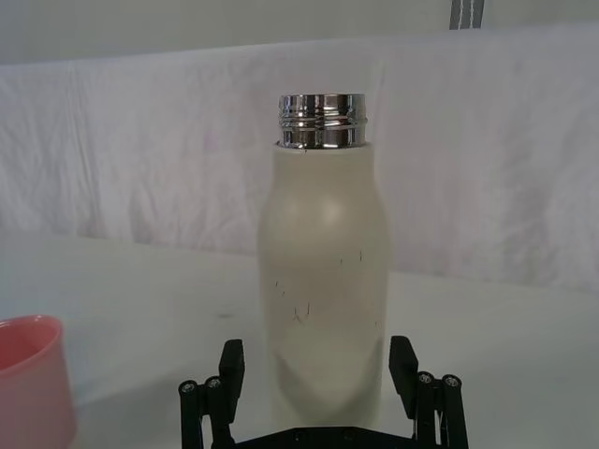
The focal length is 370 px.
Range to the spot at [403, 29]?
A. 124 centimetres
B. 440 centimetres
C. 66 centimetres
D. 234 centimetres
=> C
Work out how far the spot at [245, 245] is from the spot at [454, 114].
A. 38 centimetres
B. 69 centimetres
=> A
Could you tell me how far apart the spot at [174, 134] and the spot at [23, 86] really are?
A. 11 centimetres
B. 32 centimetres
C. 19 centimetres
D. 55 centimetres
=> B
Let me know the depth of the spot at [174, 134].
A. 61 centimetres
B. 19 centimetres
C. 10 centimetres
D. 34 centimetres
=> A
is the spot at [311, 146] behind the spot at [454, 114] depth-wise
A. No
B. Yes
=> A
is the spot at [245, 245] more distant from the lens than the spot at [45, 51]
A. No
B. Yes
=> A
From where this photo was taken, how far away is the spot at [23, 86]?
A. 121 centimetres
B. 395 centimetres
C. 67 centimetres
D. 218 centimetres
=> C
